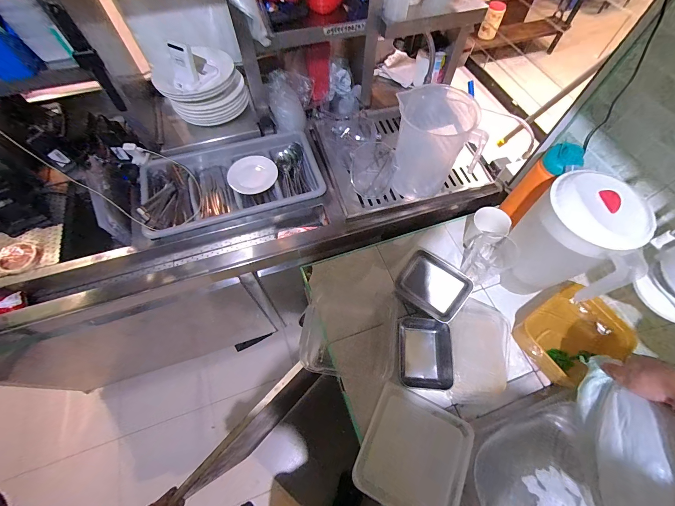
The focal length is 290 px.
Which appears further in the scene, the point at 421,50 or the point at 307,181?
the point at 421,50

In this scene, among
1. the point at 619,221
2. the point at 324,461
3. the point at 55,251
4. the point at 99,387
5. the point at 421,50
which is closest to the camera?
the point at 619,221

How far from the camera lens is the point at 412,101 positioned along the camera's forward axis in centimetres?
77.6

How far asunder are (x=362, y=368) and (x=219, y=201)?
0.65 m

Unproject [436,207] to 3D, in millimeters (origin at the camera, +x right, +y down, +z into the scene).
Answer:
(305, -140, 902)

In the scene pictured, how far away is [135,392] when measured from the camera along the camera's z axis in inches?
54.05

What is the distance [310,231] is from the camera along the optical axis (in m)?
0.85

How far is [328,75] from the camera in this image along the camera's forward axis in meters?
1.03

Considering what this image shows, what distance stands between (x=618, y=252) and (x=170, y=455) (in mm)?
1683

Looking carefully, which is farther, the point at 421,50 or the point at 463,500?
the point at 421,50

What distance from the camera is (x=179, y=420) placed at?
1.33 metres

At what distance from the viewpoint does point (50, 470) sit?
1.27 m

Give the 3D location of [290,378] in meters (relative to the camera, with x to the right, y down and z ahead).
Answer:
(-0.121, 0.323, 0.753)

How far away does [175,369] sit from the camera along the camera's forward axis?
1.41 meters

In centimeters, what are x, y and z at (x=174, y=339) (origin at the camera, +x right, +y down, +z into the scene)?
(-75.1, 39.8, 134.4)

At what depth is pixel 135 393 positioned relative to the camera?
1.37 meters

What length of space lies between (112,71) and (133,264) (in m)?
0.52

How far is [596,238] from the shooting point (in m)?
0.48

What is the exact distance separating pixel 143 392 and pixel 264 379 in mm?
577

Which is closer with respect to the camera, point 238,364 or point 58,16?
point 58,16

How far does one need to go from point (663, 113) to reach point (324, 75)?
884mm

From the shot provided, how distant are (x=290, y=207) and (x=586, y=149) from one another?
71.0 centimetres

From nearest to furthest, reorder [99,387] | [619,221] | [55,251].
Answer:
[619,221], [55,251], [99,387]
